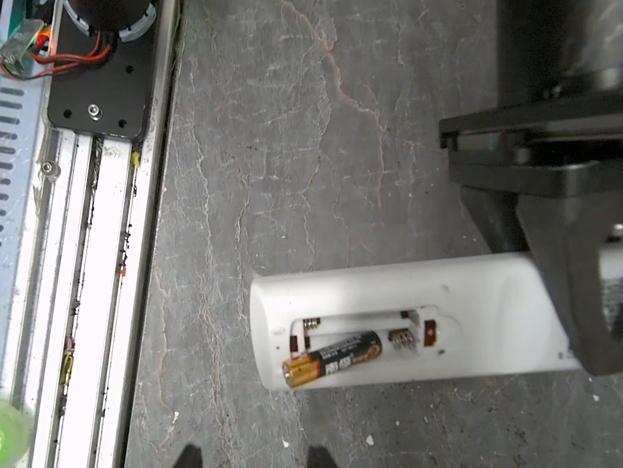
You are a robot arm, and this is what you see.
**What's the camera's distance to the spot at 586,367?**
roughly 15.7 centimetres

**Tell me the distance from the camera to the spot at 143,376.**
roughly 25.1 centimetres

**Which sits in front relative to the camera, the spot at 393,49 or the spot at 1,23?**
the spot at 1,23

**Given the spot at 188,9 and the spot at 47,285, return the one farther from the camera.**
the spot at 188,9

**Give an estimate of the distance between the spot at 143,376 and the spot at 393,49.**
roughly 33.4 centimetres

**the spot at 289,433 further than 20 centimetres from cam**
yes

